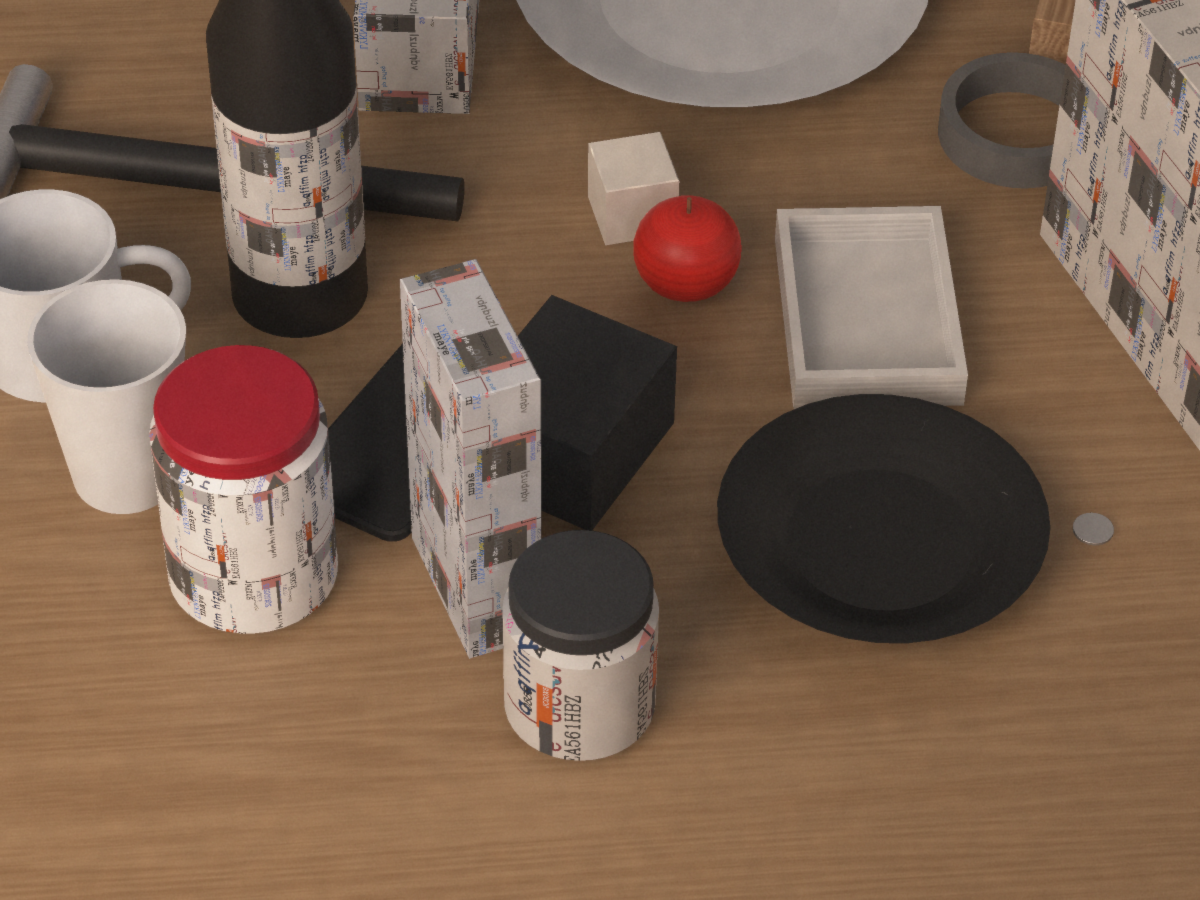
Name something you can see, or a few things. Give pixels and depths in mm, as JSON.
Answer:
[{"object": "jar", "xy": [244, 489], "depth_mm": 1570}, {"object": "tray", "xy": [869, 304], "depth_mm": 1815}]

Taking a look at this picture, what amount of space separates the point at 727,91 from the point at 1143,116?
0.305m

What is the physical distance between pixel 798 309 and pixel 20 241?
0.425 m

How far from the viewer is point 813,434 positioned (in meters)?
1.731

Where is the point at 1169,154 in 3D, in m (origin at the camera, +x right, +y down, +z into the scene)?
(0.293, -0.152, 1.682)

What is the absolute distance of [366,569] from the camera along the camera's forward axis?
1.685m

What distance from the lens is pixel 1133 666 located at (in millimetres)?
1647

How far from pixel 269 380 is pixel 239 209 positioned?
175 millimetres

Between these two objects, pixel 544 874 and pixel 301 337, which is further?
pixel 301 337

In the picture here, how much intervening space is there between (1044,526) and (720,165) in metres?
0.338

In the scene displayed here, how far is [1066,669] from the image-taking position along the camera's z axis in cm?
164.5

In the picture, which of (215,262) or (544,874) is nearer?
(544,874)

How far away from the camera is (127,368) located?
5.614ft

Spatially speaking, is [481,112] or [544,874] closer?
[544,874]

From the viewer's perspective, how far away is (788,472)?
67.70 inches

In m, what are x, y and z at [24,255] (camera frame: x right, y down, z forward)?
(-0.314, -0.106, 1.784)

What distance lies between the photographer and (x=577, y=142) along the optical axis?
6.260ft

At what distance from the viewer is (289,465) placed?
62.10 inches
